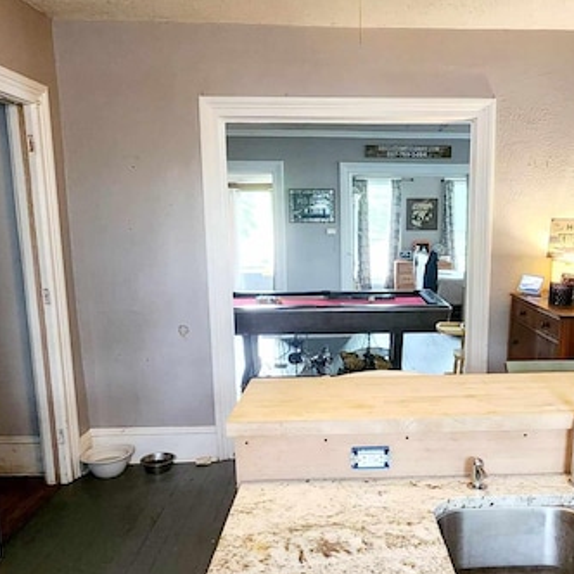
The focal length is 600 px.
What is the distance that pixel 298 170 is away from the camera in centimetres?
789

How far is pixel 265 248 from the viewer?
8185 mm

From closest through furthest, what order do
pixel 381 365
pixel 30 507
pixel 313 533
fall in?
pixel 313 533 → pixel 30 507 → pixel 381 365

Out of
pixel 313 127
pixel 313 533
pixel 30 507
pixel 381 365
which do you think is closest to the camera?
pixel 313 533

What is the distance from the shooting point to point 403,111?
138 inches

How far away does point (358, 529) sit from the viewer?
1.19m

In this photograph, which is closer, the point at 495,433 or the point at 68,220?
the point at 495,433

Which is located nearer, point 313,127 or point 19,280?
point 19,280

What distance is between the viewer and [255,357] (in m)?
5.79

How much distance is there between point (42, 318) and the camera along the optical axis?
347cm

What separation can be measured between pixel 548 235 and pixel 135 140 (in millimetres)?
2476

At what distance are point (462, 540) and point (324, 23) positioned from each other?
297cm

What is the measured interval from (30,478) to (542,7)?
12.6 ft

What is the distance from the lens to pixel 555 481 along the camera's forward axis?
1333 mm

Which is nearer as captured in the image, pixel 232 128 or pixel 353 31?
pixel 353 31

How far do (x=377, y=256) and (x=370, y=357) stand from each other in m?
2.97

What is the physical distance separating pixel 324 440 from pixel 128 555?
1755 millimetres

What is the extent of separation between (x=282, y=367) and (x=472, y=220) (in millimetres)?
3067

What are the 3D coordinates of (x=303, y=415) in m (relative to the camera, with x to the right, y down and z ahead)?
(0.05, 0.32, 1.44)

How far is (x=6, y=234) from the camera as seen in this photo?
3607mm

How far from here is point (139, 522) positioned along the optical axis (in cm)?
303

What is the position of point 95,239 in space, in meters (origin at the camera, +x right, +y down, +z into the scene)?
(-1.09, -0.26, 3.74)

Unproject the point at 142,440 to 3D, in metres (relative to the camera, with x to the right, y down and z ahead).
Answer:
(-0.88, 0.97, 3.83)
